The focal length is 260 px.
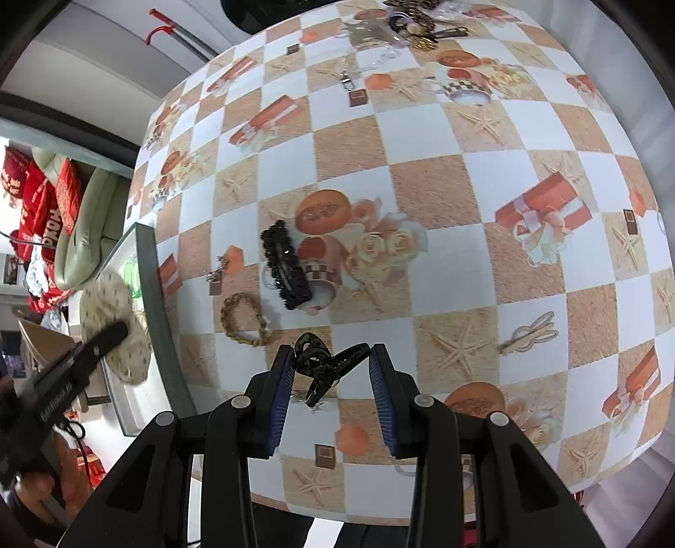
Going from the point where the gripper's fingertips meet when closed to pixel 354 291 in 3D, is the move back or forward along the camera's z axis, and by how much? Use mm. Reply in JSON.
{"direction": "forward", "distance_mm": 79}

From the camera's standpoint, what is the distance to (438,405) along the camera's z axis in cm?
7.0

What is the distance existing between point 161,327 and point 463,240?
34.3 cm

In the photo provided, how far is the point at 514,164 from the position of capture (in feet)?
0.54

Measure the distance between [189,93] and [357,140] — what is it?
40.0cm

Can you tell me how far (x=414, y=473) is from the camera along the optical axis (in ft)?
0.57

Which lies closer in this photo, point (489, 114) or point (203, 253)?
point (489, 114)

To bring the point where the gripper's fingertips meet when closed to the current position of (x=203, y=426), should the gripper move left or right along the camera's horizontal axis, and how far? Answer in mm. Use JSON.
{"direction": "left", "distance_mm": 41}

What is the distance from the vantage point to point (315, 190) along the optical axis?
22.9cm

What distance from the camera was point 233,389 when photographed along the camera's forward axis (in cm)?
24.6

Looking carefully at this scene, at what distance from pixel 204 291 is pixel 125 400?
298 mm

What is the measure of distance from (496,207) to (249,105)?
0.32 meters

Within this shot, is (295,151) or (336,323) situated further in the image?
(295,151)

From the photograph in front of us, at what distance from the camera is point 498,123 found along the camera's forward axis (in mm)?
169

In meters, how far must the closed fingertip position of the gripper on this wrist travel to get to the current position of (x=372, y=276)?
0.09

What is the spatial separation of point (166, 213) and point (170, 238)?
47mm

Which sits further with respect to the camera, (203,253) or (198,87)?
(198,87)

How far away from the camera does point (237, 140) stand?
0.902 feet

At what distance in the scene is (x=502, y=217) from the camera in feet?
0.56

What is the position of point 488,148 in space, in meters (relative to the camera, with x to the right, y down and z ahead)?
(0.139, -0.123, 0.174)

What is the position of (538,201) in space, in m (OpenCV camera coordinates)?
(0.174, -0.073, 0.157)

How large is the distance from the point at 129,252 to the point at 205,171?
0.661ft

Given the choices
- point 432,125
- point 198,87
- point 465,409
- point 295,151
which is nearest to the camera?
point 465,409

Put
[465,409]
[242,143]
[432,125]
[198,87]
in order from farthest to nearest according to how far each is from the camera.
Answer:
1. [198,87]
2. [242,143]
3. [432,125]
4. [465,409]

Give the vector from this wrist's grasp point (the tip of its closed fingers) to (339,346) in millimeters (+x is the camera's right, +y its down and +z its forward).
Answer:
(6, 11, 81)

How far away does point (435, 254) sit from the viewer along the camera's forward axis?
7.41 inches

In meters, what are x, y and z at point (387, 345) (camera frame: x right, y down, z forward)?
(0.044, 0.045, 0.196)
